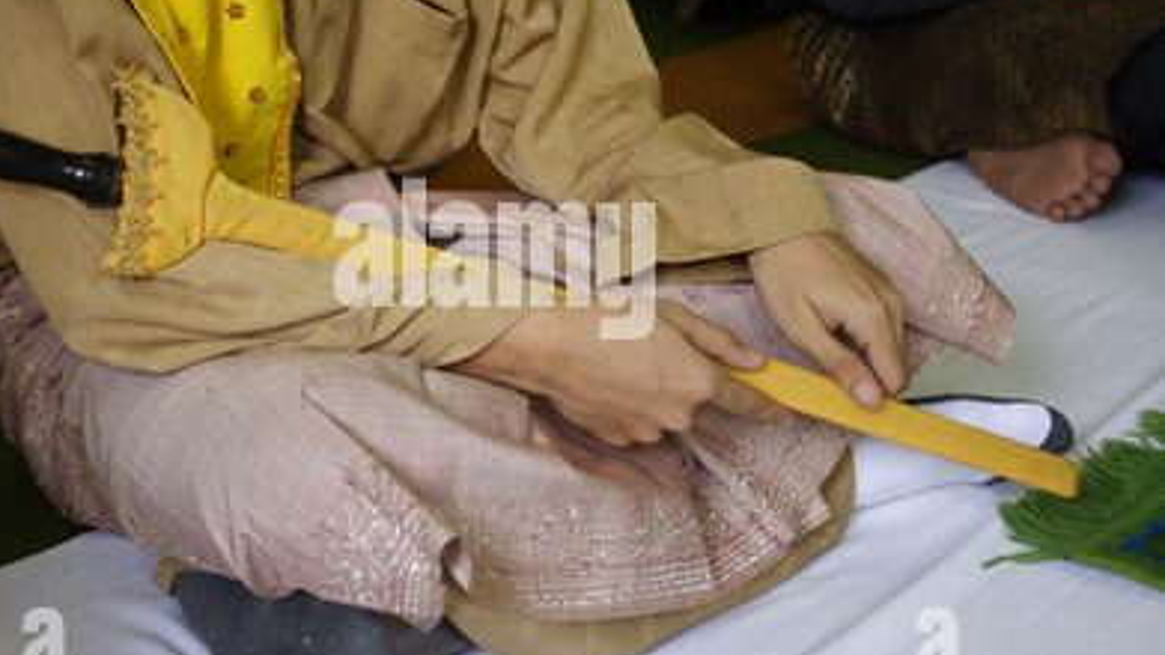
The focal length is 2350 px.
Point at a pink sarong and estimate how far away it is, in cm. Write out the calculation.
Position in the image: (457, 454)
Endpoints: (46, 480), (1002, 355)
Apparent size = √((1002 - 46)² + (480 - 355)²) = 964 px
Physical size ≈ 60.3 cm
Depth = focal length × physical size / apparent size = 2350 × 60.3 / 964 = 147.0 cm
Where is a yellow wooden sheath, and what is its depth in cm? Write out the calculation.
Position in the image: (913, 427)
Endpoints: (728, 370), (1080, 480)
Apparent size = √((1080 - 728)² + (480 - 370)²) = 369 px
Physical size ≈ 24.1 cm
Depth = focal length × physical size / apparent size = 2350 × 24.1 / 369 = 153.5 cm
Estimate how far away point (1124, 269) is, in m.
2.11
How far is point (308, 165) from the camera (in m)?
1.67
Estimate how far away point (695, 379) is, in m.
1.47
